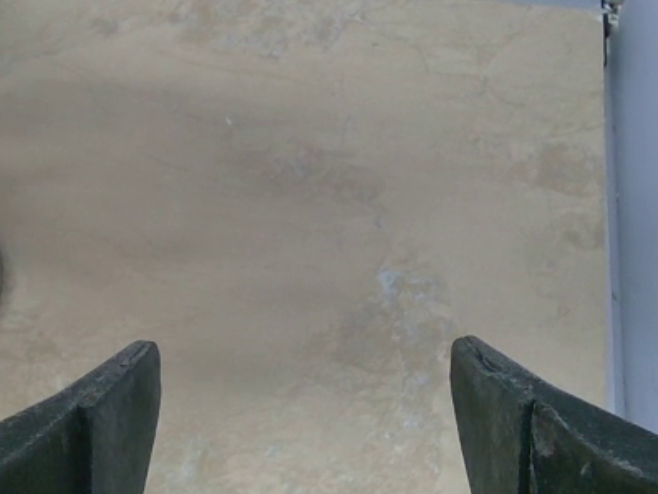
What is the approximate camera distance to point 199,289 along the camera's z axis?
454mm

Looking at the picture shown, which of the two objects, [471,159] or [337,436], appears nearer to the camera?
[337,436]

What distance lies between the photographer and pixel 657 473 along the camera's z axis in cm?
7.3

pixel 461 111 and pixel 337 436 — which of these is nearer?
pixel 337 436

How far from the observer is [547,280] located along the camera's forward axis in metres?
0.464

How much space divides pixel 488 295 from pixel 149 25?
0.343 meters

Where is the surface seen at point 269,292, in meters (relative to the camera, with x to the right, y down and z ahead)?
(-0.042, 0.032, 0.455)

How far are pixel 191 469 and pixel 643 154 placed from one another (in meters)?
0.401

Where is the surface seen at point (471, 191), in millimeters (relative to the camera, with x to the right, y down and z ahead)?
(105, -41, 488)

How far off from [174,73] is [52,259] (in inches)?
6.86

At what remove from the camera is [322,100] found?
51.2cm

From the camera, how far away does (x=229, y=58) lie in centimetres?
52.4

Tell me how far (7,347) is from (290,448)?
20.7 cm

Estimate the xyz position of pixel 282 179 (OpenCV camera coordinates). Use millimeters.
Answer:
(-35, -49, 487)

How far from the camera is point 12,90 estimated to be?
507mm

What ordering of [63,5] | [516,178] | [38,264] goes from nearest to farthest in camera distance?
[38,264] < [516,178] < [63,5]

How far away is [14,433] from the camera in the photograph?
0.297 feet

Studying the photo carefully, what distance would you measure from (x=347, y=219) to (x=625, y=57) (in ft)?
0.943

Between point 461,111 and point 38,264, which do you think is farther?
point 461,111

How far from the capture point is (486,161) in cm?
49.7

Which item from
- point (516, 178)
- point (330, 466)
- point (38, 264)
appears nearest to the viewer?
point (330, 466)

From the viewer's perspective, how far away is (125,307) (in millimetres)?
448

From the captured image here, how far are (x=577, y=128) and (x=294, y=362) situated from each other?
28.2cm
